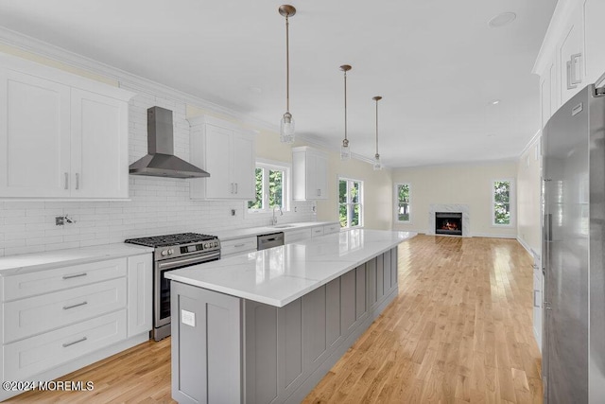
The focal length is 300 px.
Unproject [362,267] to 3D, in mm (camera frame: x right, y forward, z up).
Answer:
(594, 2982, -646)

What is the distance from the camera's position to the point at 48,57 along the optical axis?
262 cm

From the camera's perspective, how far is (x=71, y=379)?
2281 mm

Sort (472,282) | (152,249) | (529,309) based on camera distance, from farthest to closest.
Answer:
(472,282) → (529,309) → (152,249)

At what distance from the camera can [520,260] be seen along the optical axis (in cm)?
648

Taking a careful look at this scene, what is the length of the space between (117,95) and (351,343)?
3117 mm

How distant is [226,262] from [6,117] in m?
1.87

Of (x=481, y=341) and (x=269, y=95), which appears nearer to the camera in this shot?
(x=481, y=341)

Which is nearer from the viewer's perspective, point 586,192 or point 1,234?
point 586,192

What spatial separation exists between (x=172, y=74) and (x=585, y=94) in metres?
3.31

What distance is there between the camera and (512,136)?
616 centimetres

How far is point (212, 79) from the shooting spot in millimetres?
3291

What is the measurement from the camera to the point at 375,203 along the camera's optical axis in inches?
392

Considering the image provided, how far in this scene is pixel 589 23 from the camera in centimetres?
151

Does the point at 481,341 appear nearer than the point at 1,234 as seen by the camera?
No

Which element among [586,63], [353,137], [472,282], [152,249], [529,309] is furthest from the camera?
[353,137]

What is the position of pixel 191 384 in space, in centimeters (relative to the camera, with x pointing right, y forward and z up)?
(-67, 182, -110)

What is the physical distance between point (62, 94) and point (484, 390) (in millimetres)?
3878

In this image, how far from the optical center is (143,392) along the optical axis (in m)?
2.11

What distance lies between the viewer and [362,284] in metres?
2.99

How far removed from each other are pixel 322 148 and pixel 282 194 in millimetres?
1776

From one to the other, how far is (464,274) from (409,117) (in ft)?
9.54

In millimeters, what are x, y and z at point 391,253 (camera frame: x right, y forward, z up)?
(1157, 3904, -661)
